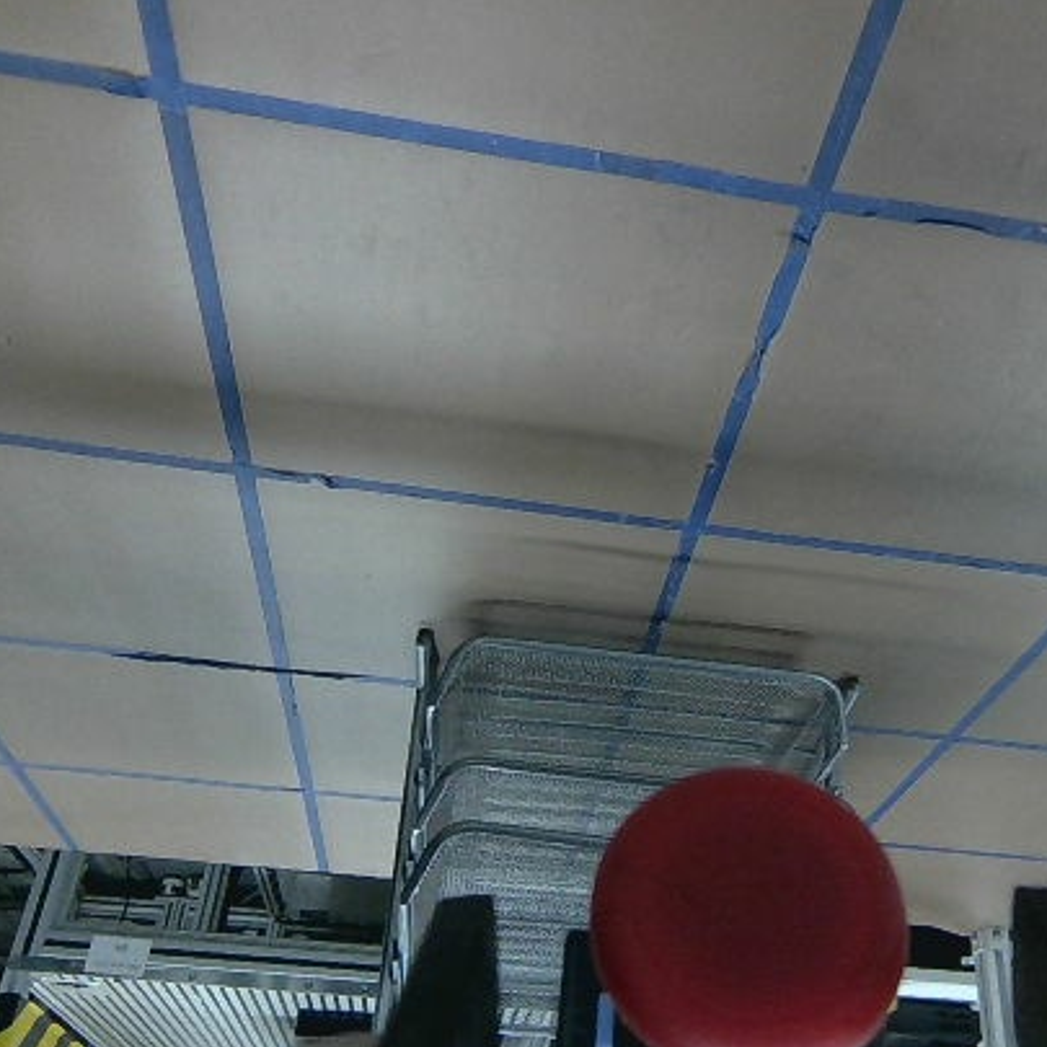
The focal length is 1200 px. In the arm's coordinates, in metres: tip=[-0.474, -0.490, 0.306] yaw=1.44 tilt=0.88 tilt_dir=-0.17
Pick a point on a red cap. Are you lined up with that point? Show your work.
Red cap: pixel (748, 906)
Going straight down, the gripper lands: above the picture
Offset right in the picture: about 0.002 m
Offset up in the picture: about -0.030 m
Picture right, in the arm's axes = (cos(yaw), sin(yaw)) = (cos(1.44), sin(1.44)) = (0.130, 0.991)
Picture up, in the arm's axes = (-sin(yaw), cos(yaw)) = (-0.991, 0.130)
Move = offset right * picture right + offset up * picture up = 0.002 * (0.130, 0.991) + (-0.030) * (-0.991, 0.130) = (0.030, -0.002) m
New position = tip + move = (-0.474, -0.490) + (0.030, -0.002) = (-0.444, -0.492) m
Length of the move = sqrt(0.030^2 + (-0.002)^2) = 0.030 m
Lined up (within 0.02 m)? 0.030 >= 0.02, so no
